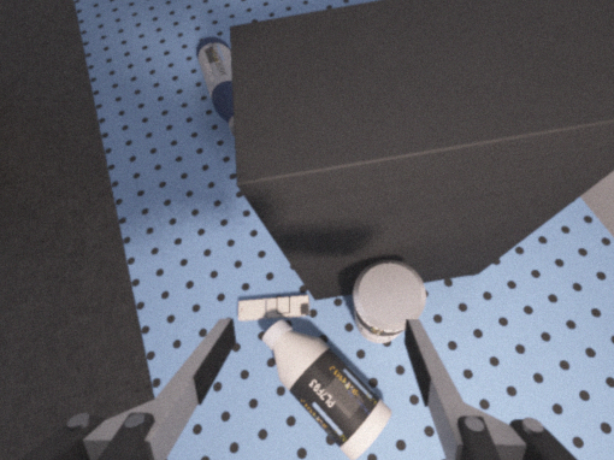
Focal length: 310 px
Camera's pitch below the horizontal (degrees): 64
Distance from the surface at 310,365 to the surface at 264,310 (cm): 10
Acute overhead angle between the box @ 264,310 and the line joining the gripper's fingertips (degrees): 4
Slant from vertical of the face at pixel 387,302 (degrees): 90
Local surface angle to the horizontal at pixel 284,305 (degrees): 0
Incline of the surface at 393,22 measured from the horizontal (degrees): 0
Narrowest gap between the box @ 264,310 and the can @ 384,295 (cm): 5
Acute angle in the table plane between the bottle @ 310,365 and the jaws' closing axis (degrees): 44
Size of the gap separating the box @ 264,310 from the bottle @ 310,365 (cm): 1
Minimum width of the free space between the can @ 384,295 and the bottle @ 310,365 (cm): 3
